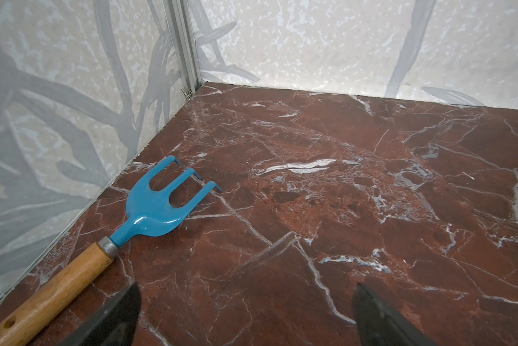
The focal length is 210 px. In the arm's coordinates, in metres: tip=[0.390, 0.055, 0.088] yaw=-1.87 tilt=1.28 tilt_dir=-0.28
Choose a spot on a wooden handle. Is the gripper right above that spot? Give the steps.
Wooden handle: at (12, 334)
Where the gripper would land: (248, 343)
Error right in the picture ≈ -0.160 m
Error up in the picture ≈ 0.005 m
Picture right, in the arm's axes = (cos(yaw), sin(yaw)) = (cos(-1.87), sin(-1.87)) = (-0.295, -0.956)
Picture up, in the arm's axes = (-sin(yaw), cos(yaw)) = (0.956, -0.295)
Move = error right × picture right + error up × picture up = -0.160 × (-0.295, -0.956) + 0.005 × (0.956, -0.295) = (0.052, 0.151) m
New position = tip + move = (0.390, 0.055) + (0.052, 0.151) = (0.442, 0.206) m
Length of the move = √(0.052² + 0.151²) = 0.160 m
Lined up (within 0.02 m)? 0.160 ≥ 0.02, so no
